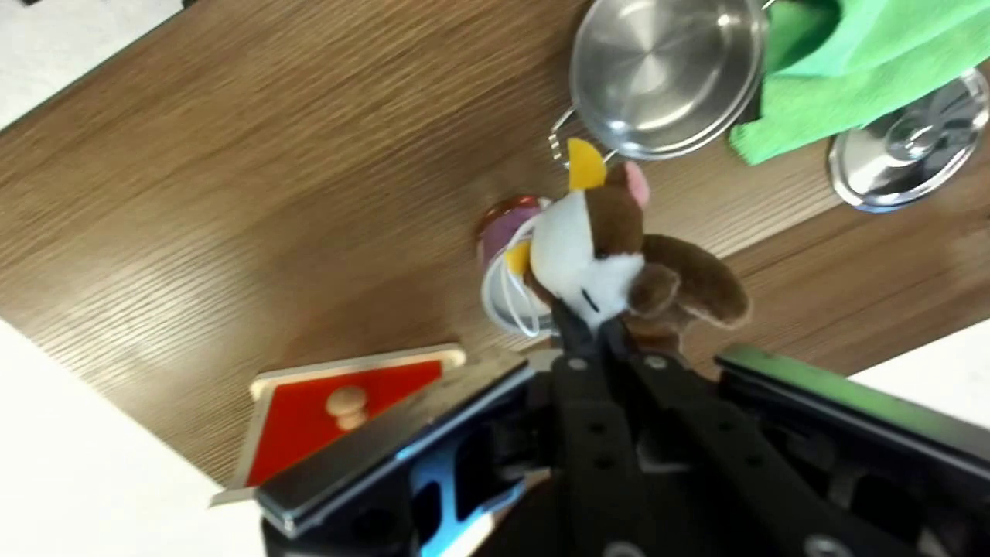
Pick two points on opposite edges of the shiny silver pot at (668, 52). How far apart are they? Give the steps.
Physical size ≈ 9.7 cm
Opposite edges: (570, 83), (759, 83)
Apparent size = 759 - 570 = 189 px
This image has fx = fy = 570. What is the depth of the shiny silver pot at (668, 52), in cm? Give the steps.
Distance from the camera = focal length * physical size / apparent size = 570 * 9.7 / 189 = 29.3 cm
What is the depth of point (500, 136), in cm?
32.3
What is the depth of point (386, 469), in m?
0.093
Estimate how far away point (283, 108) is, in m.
0.303
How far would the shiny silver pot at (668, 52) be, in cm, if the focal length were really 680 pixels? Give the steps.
Distance from the camera = focal length * physical size / apparent size = 680 * 9.7 / 189 = 34.9 cm
